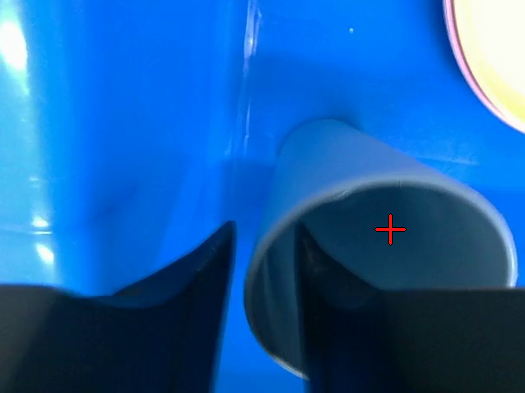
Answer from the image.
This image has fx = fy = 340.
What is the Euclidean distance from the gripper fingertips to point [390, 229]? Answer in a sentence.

The gap between the jaw tips and point [390, 229] is about 0.071 m.

